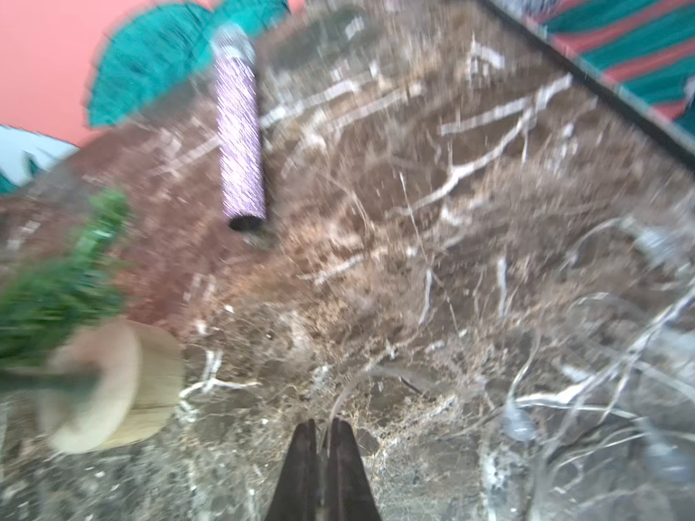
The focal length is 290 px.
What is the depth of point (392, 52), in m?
0.32
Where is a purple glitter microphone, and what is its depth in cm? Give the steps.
Location: (241, 170)
Edge pixels: (218, 129), (259, 126)
Apparent size = √((259 − 218)² + (129 − 126)²) = 41 px
Real size ≈ 4.1 cm
Depth = focal length × real size / apparent size = 290 × 4.1 / 41 = 29.0 cm
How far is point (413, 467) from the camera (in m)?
0.19
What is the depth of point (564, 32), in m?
0.31
